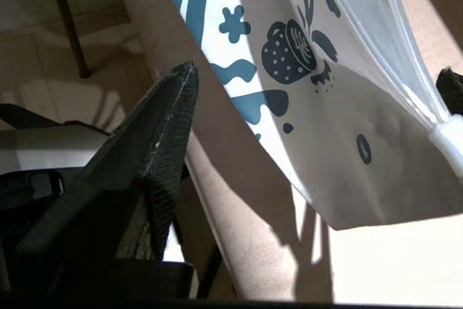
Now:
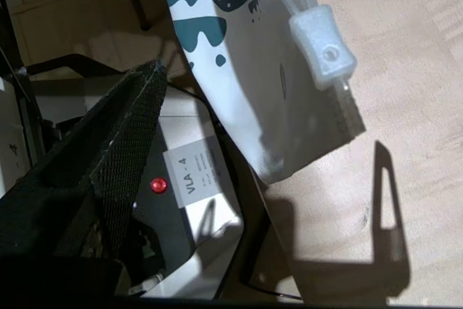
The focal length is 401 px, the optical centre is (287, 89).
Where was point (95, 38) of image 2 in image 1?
[27, 85]
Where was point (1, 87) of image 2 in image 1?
out of view
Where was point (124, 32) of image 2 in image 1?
[61, 80]
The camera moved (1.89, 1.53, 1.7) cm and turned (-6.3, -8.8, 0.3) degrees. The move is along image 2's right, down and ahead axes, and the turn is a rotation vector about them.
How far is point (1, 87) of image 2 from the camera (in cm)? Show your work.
Same point in image 1: out of view, so can't triangulate
Depth ≈ 35.2 cm
